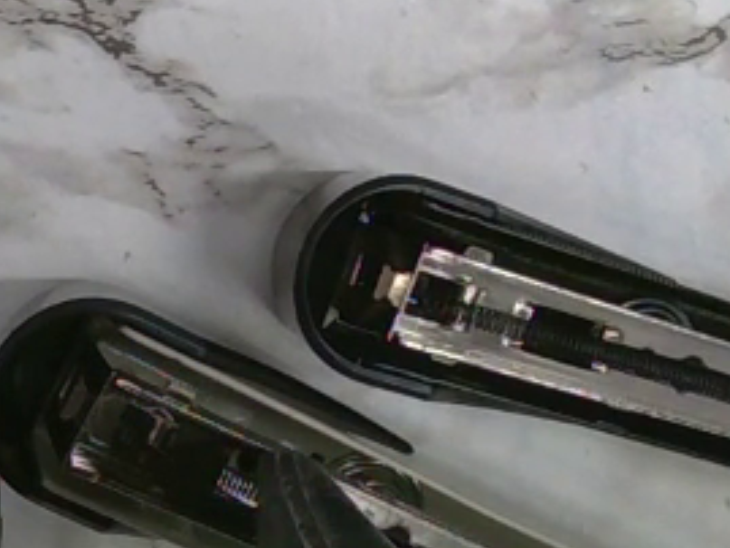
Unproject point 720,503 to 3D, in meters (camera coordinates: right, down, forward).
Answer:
(0.059, 0.039, 0.209)

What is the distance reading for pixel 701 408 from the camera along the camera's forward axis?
0.17 meters

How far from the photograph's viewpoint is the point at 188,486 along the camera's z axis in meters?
0.16

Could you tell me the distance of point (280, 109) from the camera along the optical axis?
0.553 ft

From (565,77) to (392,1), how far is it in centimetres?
3.0

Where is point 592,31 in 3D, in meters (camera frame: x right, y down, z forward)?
(0.033, -0.036, 0.184)

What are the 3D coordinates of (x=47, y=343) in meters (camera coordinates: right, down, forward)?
(-0.043, 0.009, 0.155)

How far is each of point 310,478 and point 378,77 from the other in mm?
67

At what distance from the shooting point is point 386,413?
185 mm

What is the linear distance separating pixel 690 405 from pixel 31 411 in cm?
9.2

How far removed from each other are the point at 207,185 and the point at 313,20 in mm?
28

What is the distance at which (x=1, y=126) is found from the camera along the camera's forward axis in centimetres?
15.5

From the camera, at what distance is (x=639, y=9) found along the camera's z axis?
186mm

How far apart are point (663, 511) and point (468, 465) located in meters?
0.04

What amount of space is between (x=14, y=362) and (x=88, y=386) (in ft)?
0.04

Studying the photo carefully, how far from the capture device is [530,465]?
0.20m

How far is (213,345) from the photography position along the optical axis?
0.16 m

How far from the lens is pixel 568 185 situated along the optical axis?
0.19 m
